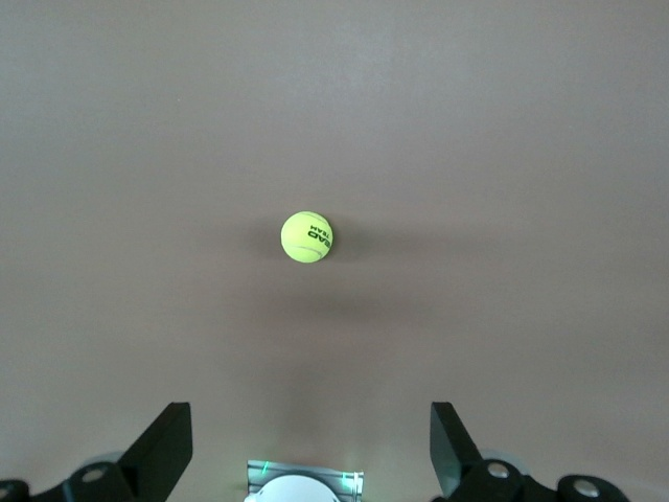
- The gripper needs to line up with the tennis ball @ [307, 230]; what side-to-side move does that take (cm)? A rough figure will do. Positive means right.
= -3
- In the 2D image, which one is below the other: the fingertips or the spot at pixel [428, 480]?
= the spot at pixel [428, 480]
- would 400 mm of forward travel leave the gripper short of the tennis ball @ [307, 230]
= no
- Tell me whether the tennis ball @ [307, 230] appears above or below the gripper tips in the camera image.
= above
